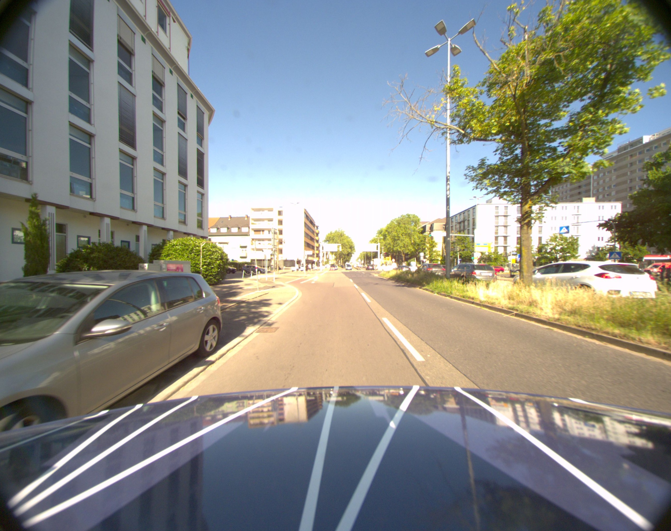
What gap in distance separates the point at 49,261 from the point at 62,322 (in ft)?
23.5

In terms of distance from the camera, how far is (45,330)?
2956 mm

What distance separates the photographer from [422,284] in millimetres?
14718

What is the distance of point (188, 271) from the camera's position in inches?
456

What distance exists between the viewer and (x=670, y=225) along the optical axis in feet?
96.2

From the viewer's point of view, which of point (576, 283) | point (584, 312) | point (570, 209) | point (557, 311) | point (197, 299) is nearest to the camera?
point (197, 299)

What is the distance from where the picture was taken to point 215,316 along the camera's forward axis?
4.36m

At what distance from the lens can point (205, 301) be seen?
4221mm

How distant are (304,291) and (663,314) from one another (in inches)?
542

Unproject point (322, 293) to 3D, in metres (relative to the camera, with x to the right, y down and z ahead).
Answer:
(-0.87, 1.53, 14.13)

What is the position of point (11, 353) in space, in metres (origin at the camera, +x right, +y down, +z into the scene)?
(-2.58, 0.67, 1.87)

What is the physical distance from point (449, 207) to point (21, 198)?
1884 centimetres

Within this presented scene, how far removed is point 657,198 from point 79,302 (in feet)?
166

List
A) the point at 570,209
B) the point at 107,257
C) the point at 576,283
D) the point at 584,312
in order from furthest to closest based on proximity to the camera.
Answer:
1. the point at 570,209
2. the point at 107,257
3. the point at 576,283
4. the point at 584,312

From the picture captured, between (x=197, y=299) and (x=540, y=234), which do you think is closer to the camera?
(x=197, y=299)

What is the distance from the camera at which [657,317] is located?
14.3ft

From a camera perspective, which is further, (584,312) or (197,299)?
(584,312)

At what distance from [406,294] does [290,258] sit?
59.2 metres

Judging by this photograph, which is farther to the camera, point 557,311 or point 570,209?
point 570,209

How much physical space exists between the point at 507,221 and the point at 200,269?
7733cm

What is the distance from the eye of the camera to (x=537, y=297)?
674 centimetres

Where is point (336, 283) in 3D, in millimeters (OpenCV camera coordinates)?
(-11, 1330, 20927)

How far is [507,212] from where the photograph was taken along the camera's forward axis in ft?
217
